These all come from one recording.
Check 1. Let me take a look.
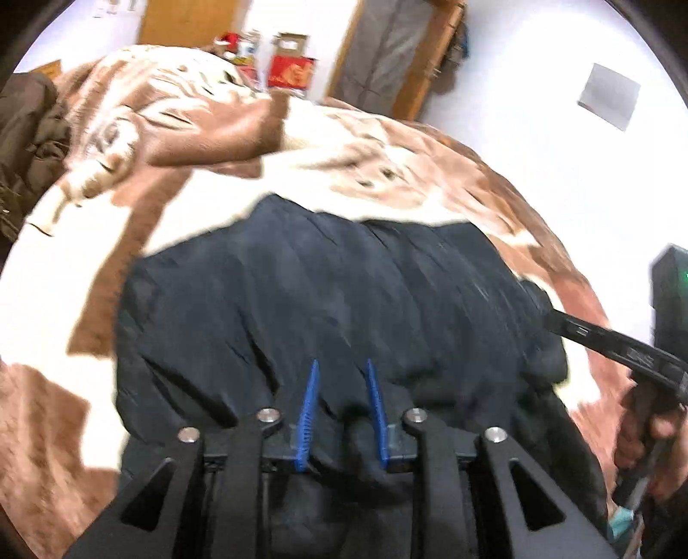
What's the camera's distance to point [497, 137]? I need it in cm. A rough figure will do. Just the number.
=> 134
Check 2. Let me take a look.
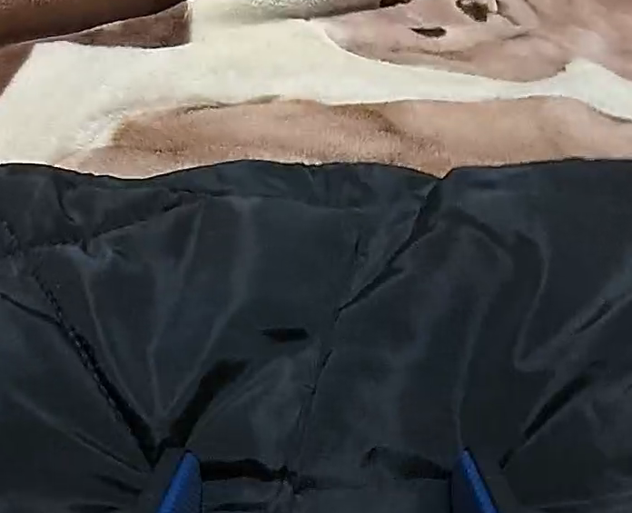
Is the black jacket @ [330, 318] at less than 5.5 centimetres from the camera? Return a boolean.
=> false
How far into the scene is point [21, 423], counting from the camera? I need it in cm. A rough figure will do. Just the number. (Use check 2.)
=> 10
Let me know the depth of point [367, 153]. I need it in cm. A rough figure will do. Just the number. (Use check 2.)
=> 29
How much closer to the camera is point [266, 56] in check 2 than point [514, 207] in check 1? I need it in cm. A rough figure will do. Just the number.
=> 21
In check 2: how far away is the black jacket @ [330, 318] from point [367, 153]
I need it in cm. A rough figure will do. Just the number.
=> 19
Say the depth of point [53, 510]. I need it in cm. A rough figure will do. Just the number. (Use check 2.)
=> 9
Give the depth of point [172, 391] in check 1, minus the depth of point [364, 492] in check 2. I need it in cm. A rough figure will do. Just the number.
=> 5
